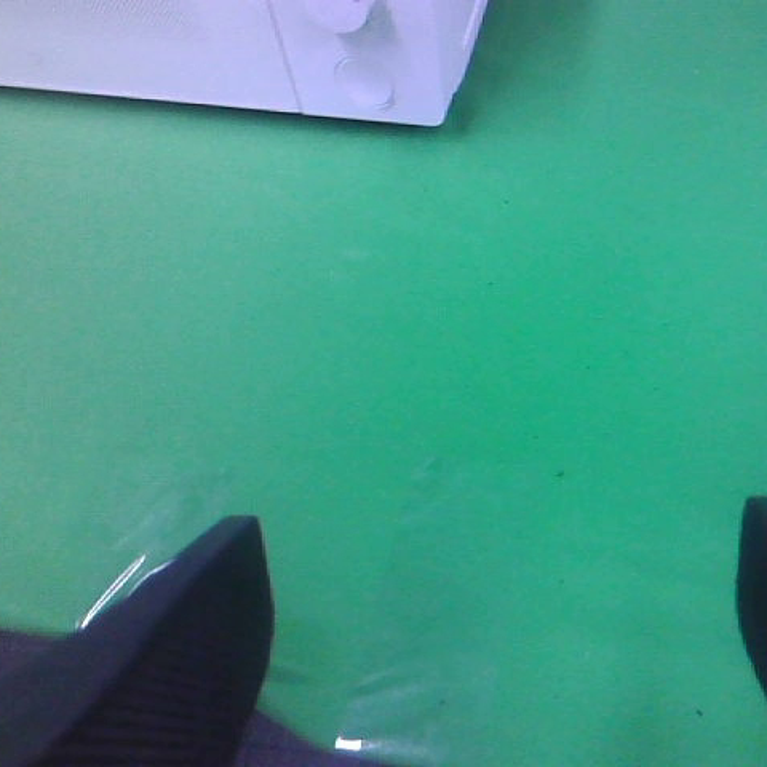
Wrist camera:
Prompt: How much higher or lower than the tool line is the round button @ 361,79, as seen by the wrist camera? I need it in inches. Number only. Count up as positive.
Response: 2.2

Prompt: If the hand keeps moving straight where it points, how far until the fingertips are level with the round button @ 361,79? I need it in inches. Number only.
Response: 15.3

Prompt: What's the left-right separation from the fingertips to the round button @ 361,79? I need it in inches. Number only. Count right as positive.
Response: -2.6

